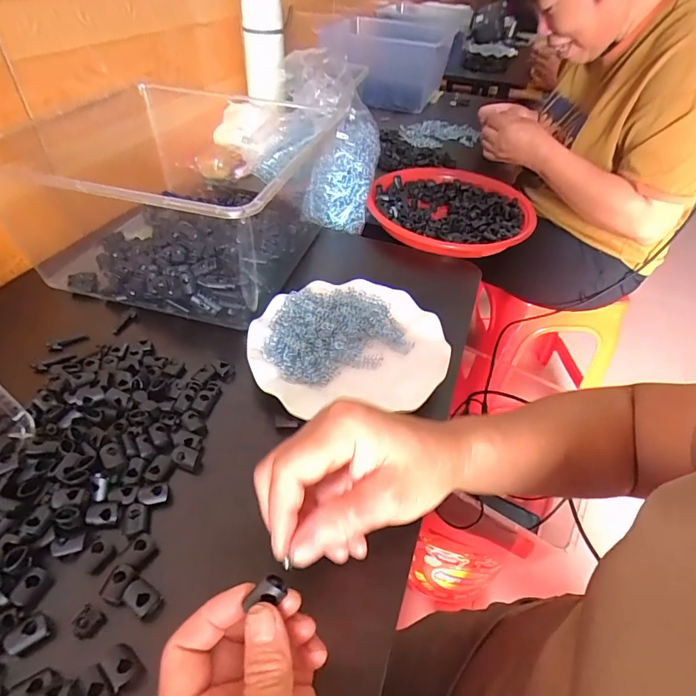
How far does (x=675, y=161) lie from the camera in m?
0.645

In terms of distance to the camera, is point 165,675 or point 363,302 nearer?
point 165,675

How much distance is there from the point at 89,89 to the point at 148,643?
0.576 metres

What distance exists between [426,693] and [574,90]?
3.247 feet

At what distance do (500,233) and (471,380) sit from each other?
507mm

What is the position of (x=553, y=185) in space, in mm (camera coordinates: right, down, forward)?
(363, -286, 760)

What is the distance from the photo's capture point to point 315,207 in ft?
2.029

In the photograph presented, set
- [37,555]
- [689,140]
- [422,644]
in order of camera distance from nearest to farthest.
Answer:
[37,555] → [422,644] → [689,140]

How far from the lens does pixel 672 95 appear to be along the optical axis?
634 mm

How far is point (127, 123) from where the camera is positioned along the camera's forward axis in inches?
22.72

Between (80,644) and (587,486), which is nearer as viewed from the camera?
(80,644)

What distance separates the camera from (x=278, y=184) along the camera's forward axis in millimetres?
366

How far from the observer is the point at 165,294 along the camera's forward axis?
42.9 centimetres

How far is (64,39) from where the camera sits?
463 millimetres

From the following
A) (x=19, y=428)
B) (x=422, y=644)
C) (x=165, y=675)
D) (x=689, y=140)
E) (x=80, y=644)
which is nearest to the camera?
(x=165, y=675)

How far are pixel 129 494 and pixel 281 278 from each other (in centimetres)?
26.8

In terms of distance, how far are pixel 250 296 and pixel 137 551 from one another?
238mm

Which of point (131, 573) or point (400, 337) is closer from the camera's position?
point (131, 573)

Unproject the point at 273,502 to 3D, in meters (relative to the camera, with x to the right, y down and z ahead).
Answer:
(-0.037, 0.076, 0.212)

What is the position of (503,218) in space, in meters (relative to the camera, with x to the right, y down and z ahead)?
(0.220, -0.183, 0.610)

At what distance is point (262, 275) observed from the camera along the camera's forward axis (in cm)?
44.2

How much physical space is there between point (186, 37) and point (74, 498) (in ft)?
2.578

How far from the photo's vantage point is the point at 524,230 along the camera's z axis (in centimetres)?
57.8
